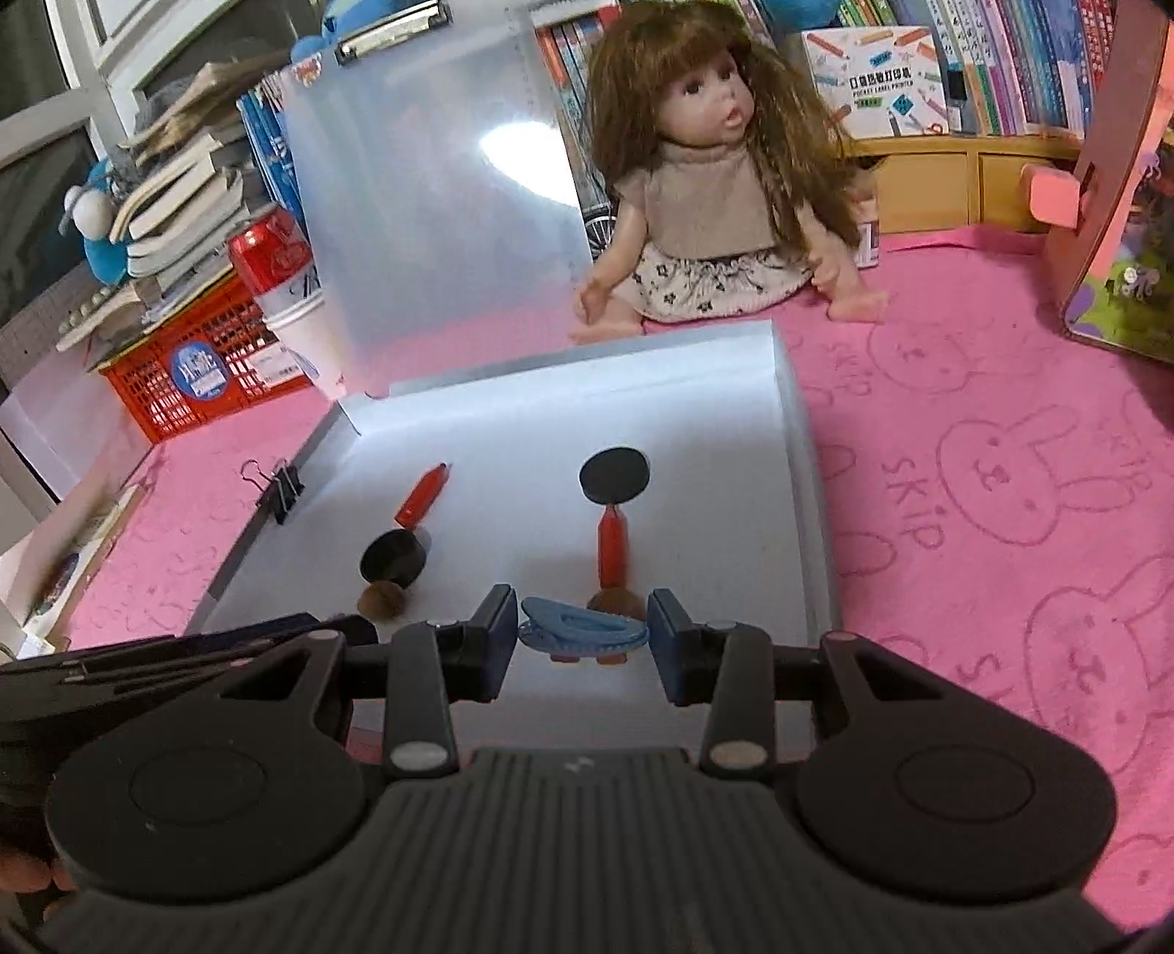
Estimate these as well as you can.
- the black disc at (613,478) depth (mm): 266
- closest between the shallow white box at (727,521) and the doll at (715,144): shallow white box
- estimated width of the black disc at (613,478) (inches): 1.4
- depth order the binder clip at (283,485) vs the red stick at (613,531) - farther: binder clip
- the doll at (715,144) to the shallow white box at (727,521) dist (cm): 24.4
